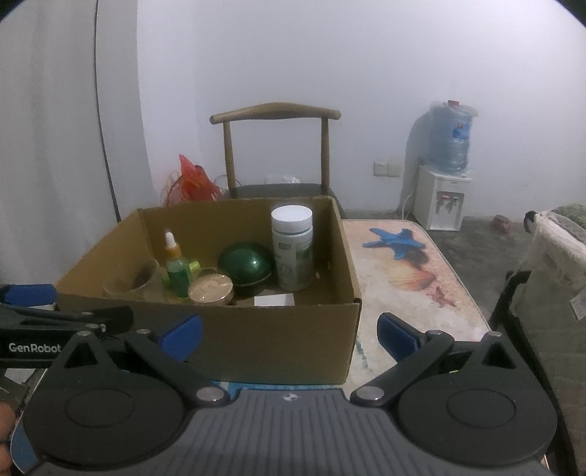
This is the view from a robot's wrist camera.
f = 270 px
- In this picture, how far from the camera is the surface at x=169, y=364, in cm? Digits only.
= 6.6
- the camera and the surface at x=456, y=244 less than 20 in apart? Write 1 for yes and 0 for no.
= 0
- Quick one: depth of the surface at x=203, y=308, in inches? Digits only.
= 7.5
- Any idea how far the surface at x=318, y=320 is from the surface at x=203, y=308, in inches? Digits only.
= 3.3
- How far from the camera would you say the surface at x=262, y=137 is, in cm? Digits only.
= 155.9
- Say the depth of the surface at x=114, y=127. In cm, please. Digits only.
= 100.7
